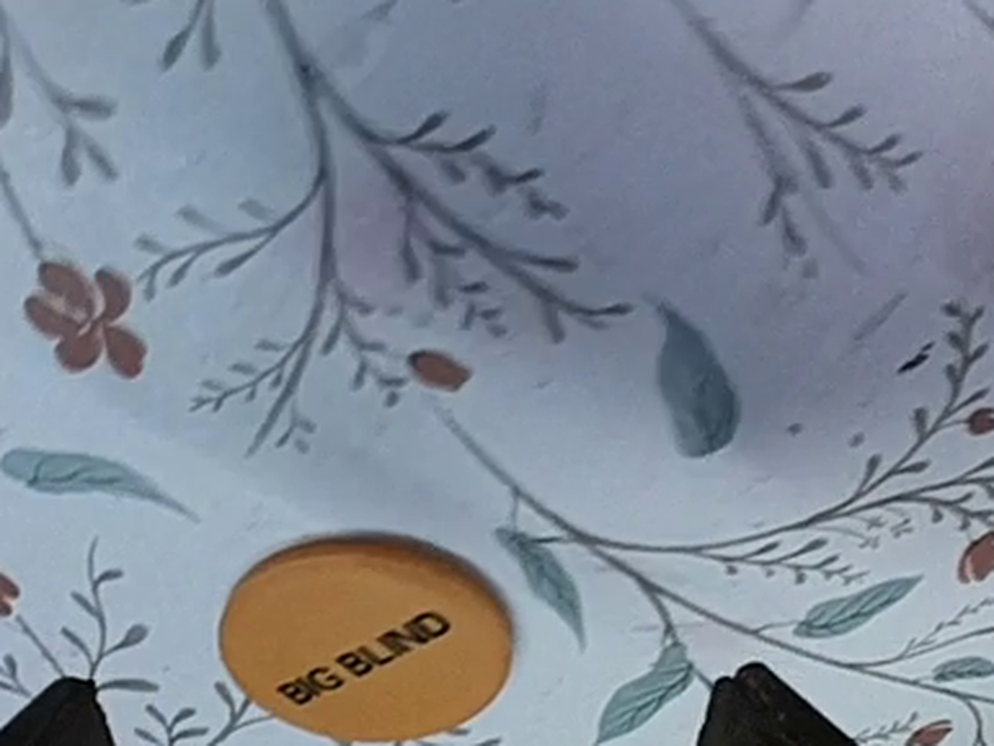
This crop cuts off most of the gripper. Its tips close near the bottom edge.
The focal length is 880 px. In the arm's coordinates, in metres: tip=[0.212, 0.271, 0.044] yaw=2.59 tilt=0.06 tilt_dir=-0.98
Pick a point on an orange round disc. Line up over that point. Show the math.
Orange round disc: pixel (360, 638)
Spot straight below the gripper: (419, 529)
Gap right in the picture ≈ -0.010 m
Gap up in the picture ≈ -0.022 m
Picture right, in the arm's axes = (cos(yaw), sin(yaw)) = (cos(2.59), sin(2.59)) = (-0.852, 0.524)
Picture up, in the arm's axes = (-sin(yaw), cos(yaw)) = (-0.524, -0.852)
Move = gap right × picture right + gap up × picture up = -0.010 × (-0.852, 0.524) + (-0.022) × (-0.524, -0.852) = (0.020, 0.014) m
Target = tip + move = (0.212, 0.271) + (0.020, 0.014) = (0.232, 0.285) m
Length of the move = √(0.020² + 0.014²) = 0.024 m
Lined up already (within 0.02 m)? 0.024 ≥ 0.02, so no
